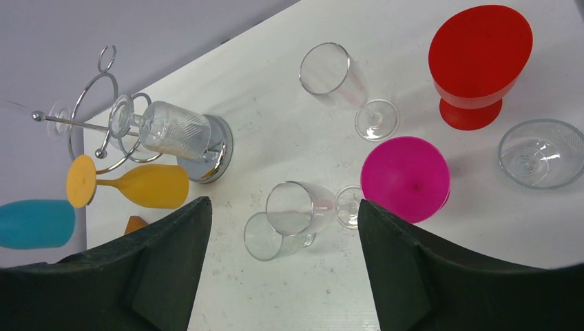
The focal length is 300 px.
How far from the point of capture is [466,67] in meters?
0.27

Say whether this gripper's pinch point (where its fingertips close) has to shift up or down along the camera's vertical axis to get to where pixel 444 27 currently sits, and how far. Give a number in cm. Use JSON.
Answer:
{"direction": "up", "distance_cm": 14.8}

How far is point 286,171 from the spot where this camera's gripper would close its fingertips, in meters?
0.39

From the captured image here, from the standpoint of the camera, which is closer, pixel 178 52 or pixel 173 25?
pixel 173 25

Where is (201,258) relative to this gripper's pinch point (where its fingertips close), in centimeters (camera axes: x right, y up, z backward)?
(-3.6, -2.3, 1.8)

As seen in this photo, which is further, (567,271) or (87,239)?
(87,239)

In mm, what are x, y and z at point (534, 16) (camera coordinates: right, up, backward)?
(319, 193, -386)

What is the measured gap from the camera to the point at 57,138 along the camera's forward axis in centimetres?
84.8

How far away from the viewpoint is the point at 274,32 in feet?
1.94

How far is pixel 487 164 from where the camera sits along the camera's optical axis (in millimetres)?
392

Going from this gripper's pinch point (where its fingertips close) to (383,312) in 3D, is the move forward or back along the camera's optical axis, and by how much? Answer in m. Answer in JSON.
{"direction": "back", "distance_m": 0.040}

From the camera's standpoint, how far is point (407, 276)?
8.8 centimetres

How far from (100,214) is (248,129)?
521 mm

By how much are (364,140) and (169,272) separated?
0.42 metres

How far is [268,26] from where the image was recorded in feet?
1.97

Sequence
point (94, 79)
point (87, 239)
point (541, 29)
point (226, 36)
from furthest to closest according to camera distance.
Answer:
point (87, 239)
point (226, 36)
point (94, 79)
point (541, 29)

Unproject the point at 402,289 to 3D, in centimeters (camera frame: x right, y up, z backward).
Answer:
(3.5, -3.9, -9.2)

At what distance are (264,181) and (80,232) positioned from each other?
0.62m

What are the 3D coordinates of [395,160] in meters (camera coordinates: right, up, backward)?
(0.108, 0.005, -0.304)

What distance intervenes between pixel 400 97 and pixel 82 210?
2.921 feet

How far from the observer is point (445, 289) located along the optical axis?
2.64 inches

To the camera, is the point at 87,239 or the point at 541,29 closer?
the point at 541,29

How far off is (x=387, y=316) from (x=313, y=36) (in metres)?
0.53

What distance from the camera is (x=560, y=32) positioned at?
1.217 ft

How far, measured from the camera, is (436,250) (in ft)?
0.27

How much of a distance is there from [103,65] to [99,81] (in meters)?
0.35

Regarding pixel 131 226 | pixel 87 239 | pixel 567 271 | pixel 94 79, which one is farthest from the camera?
pixel 87 239
